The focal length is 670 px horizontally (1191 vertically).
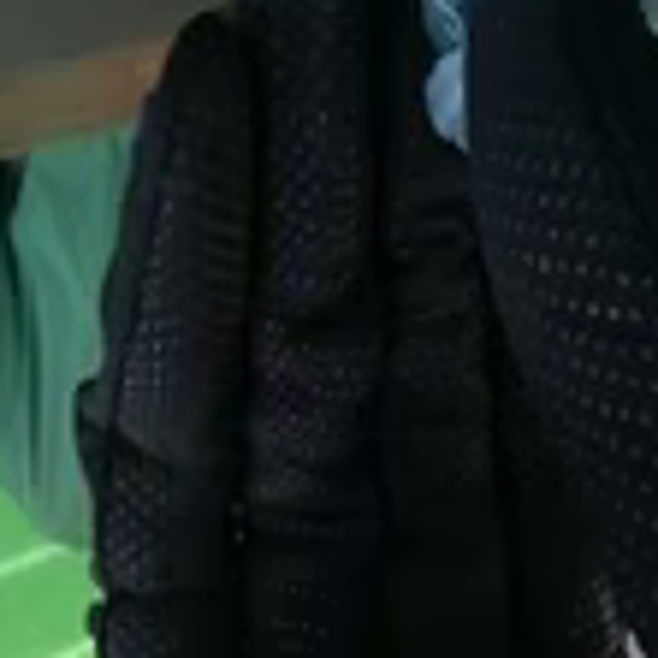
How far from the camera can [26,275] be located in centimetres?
76.8

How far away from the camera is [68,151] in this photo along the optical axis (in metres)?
0.742

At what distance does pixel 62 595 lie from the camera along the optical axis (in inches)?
49.40

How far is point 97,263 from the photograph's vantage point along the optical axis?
74.3 cm

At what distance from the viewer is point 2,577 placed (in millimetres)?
1222

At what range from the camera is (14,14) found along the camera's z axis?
0.631 ft

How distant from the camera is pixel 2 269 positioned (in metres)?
0.776
